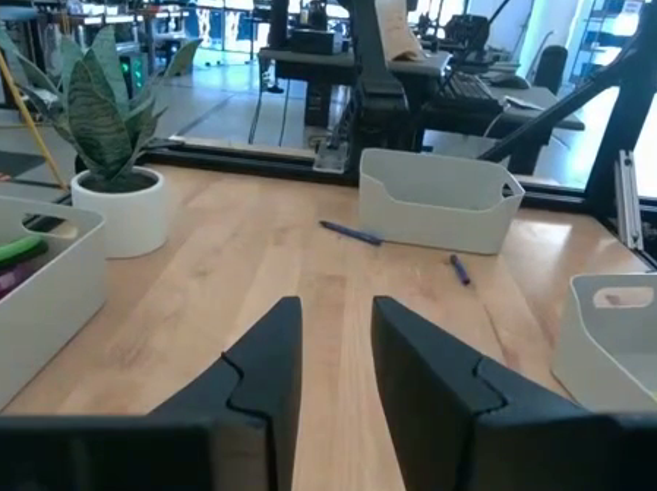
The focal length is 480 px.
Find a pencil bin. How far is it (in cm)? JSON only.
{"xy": [455, 189], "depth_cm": 66.1}
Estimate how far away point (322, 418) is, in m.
0.326
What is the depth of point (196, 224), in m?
0.593
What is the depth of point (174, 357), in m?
0.371
